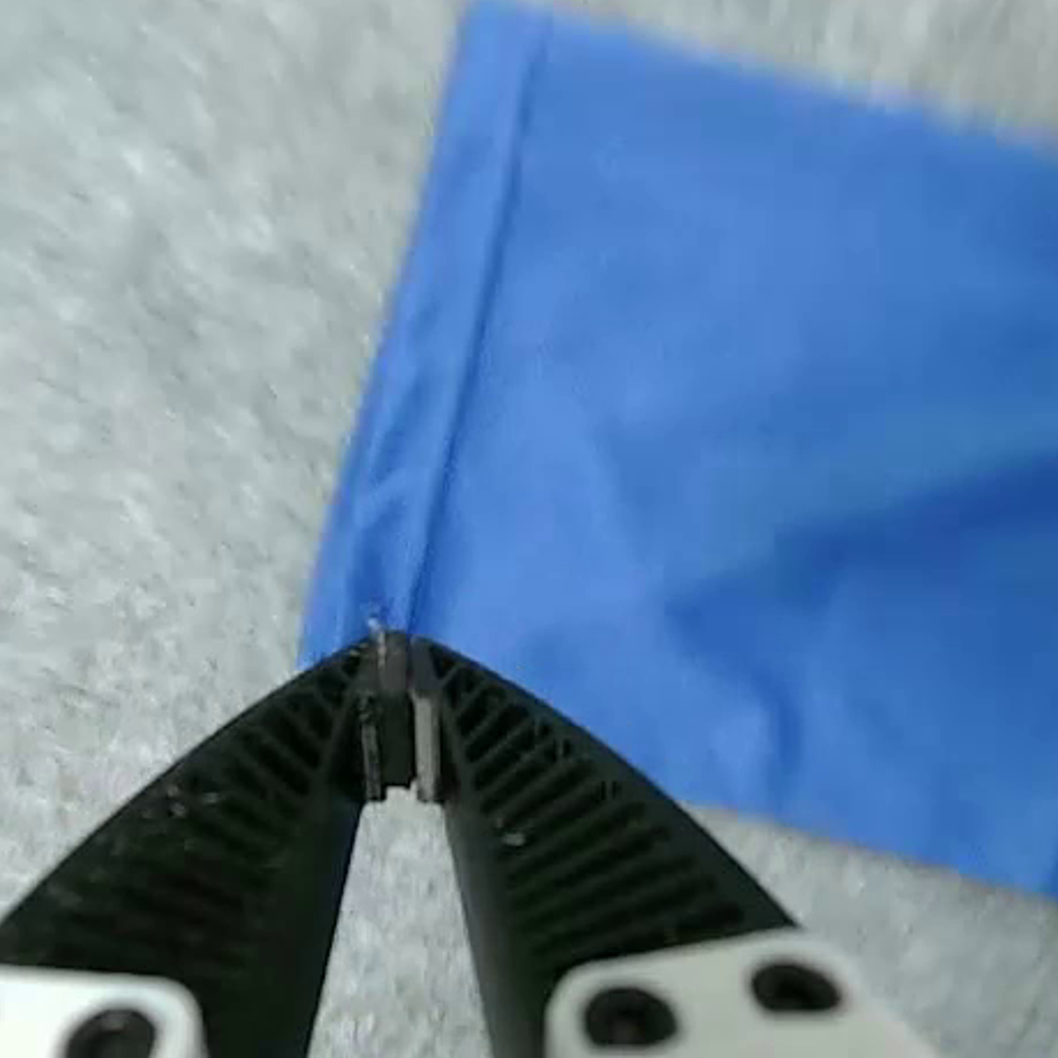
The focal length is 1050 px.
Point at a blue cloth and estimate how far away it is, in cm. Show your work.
Pixel: (789, 422)
Edges: (749, 811), (936, 123)
Span in the image = √((936 - 749)² + (811 - 123)²) = 713 px
True span ≈ 14.8 cm
Distance = focal length · true span / span in the image = 1050 · 14.8 / 713 = 21.8 cm
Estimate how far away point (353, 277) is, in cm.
22.3
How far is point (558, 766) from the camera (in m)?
0.102
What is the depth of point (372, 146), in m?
0.220
